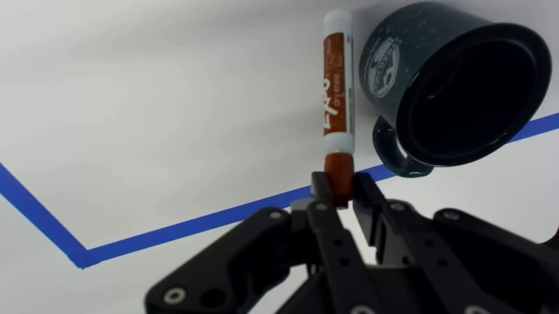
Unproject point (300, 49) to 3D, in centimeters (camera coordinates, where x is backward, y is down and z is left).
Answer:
(-26.3, -8.9, -1.6)

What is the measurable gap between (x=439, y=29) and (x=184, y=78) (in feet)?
0.62

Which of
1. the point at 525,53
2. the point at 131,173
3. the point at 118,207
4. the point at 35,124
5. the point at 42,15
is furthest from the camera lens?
the point at 118,207

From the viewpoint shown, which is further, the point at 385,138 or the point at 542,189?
the point at 542,189

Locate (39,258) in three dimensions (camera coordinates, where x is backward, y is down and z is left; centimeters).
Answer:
(-35.5, 11.1, 26.8)

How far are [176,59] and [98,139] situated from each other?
0.10m

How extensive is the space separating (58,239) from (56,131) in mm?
141

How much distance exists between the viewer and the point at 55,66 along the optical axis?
9.49 inches

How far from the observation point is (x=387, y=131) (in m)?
0.29

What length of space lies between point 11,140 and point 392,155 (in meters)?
0.33

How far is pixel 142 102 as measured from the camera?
26.8 centimetres

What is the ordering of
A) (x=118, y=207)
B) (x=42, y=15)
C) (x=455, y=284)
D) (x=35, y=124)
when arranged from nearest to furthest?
(x=455, y=284) → (x=42, y=15) → (x=35, y=124) → (x=118, y=207)

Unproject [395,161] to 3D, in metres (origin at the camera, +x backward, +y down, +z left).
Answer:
(-0.271, 0.002, -0.097)

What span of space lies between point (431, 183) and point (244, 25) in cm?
28.5

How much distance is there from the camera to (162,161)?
305 mm

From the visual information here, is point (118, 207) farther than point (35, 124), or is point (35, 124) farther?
point (118, 207)

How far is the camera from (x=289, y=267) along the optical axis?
123 mm

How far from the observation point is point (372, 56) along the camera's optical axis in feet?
0.81

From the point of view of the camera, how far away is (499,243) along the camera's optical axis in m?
0.10

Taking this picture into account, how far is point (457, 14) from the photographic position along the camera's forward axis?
20.9 centimetres

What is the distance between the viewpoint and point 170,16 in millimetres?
233

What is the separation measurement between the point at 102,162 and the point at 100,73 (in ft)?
0.29

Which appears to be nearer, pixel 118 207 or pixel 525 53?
pixel 525 53
